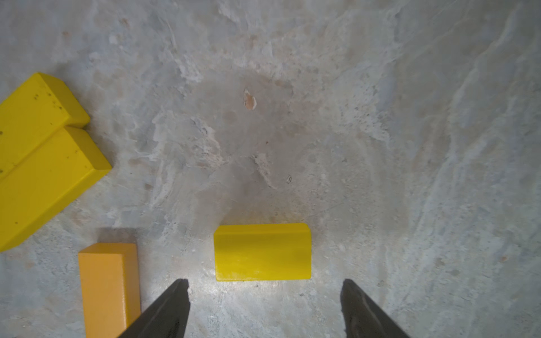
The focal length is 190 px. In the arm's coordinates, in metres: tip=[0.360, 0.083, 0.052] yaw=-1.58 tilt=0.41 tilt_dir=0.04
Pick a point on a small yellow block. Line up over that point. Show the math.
Small yellow block: at (262, 251)
Where the gripper would land: (264, 267)
Error right in the picture ≈ -0.001 m
Error up in the picture ≈ 0.009 m
Picture right, in the arm's axes = (cos(yaw), sin(yaw)) = (cos(-1.58), sin(-1.58)) = (-0.009, -1.000)
Picture up, in the arm's axes = (-sin(yaw), cos(yaw)) = (1.000, -0.009)
Move = error right × picture right + error up × picture up = -0.001 × (-0.009, -1.000) + 0.009 × (1.000, -0.009) = (0.009, 0.001) m
New position = tip + move = (0.360, 0.083) + (0.009, 0.001) = (0.369, 0.084) m
Length of the move = √(0.009² + 0.001²) = 0.009 m
Lined up before moving (within 0.02 m)? 0.009 < 0.02, so yes
